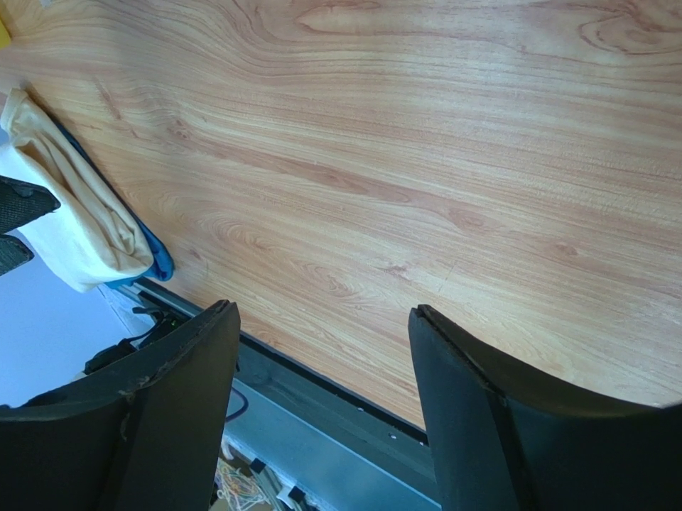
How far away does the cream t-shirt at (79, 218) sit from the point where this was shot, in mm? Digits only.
466
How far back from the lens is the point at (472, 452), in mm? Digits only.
86
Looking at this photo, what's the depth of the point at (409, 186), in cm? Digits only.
25.0
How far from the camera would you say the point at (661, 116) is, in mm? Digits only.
162
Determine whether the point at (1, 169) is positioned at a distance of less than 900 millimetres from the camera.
yep
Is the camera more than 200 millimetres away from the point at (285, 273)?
yep
